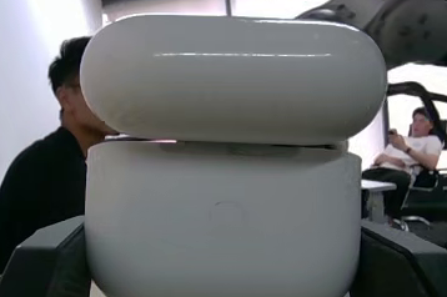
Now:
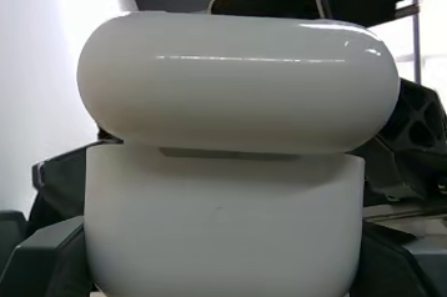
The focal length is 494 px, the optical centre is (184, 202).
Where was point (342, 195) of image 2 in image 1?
moved
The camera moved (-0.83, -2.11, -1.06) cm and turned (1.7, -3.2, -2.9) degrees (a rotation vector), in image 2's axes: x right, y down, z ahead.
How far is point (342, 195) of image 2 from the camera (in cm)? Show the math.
In image 1: it moved, so can't triangulate
Depth by eye ≈ 8.3 cm
